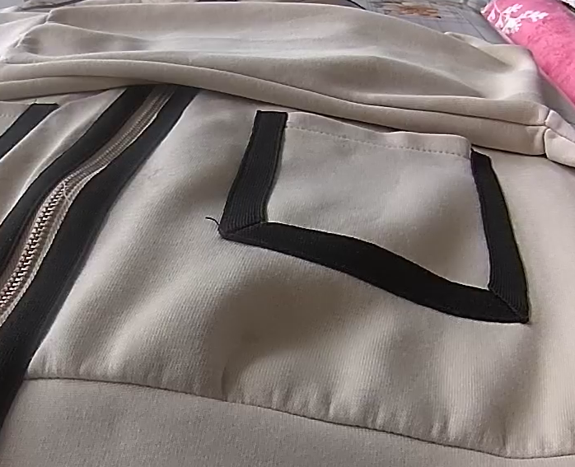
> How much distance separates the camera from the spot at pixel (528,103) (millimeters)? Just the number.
264
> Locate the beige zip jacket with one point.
(270,303)
